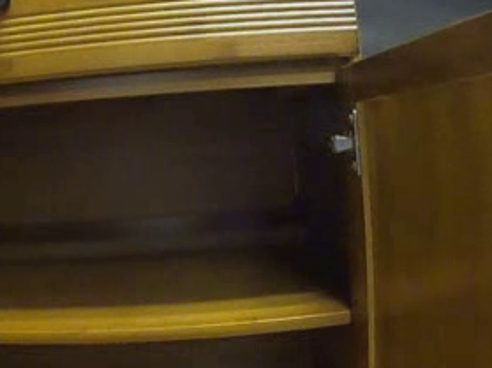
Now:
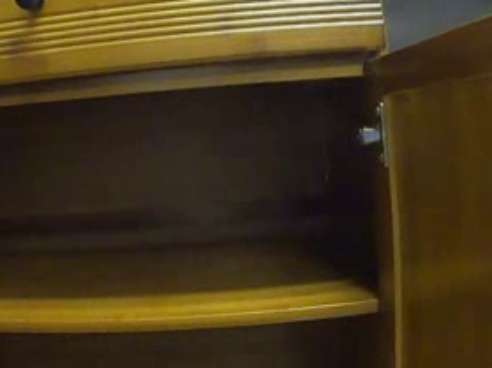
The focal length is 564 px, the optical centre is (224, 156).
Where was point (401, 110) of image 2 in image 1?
[375, 116]
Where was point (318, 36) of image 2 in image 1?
[290, 41]
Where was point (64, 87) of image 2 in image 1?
[30, 91]
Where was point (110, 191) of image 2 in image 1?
[75, 199]
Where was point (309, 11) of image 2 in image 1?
[281, 15]
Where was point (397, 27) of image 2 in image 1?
[370, 34]
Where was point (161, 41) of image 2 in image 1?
[129, 45]
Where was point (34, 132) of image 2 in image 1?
out of view
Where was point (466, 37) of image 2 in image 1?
[444, 41]
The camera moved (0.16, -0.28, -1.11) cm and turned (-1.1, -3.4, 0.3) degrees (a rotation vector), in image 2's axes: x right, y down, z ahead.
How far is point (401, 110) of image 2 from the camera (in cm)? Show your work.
In image 1: (375, 116)
Lens distortion: too large to triangulate
Depth by eye: about 39.4 cm
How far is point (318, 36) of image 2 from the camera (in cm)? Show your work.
In image 1: (290, 41)
Lens distortion: too large to triangulate
Depth by eye: about 43.3 cm
